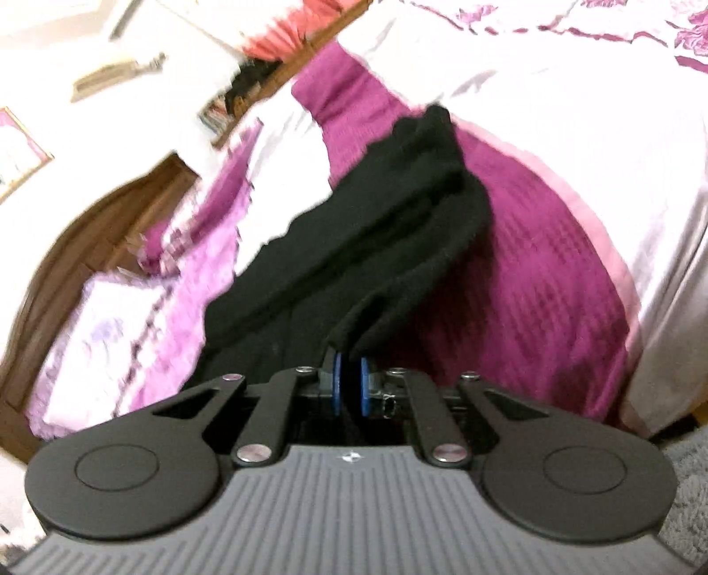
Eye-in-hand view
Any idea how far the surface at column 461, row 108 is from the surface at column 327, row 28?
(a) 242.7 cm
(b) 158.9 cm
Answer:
(a)
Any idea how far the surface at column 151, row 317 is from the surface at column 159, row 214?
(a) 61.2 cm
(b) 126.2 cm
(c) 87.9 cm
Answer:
(c)
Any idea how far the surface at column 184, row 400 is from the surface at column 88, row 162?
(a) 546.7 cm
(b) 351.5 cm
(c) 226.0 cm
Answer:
(c)
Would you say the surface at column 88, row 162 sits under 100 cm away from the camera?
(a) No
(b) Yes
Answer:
(a)
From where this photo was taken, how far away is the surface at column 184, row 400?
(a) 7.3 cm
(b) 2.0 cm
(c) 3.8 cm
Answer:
(a)
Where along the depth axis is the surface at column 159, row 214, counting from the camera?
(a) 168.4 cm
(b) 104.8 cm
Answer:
(a)
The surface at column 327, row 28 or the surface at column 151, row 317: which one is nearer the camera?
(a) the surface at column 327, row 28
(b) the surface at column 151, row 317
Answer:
(b)
